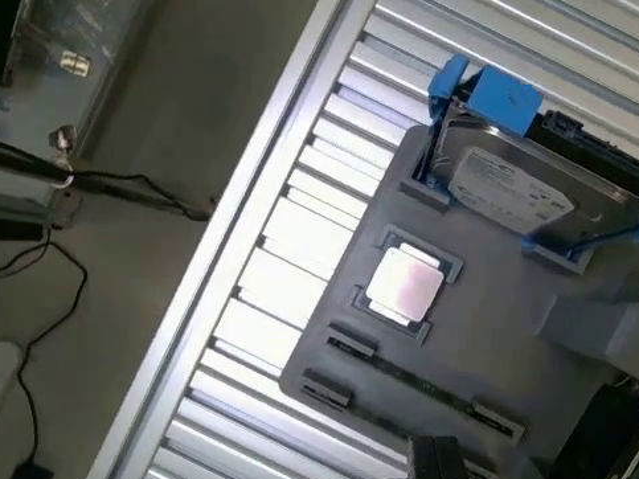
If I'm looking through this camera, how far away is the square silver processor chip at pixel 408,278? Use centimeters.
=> 34.2
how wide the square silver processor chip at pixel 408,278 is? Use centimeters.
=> 4.2
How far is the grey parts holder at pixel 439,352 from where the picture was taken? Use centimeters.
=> 35.7
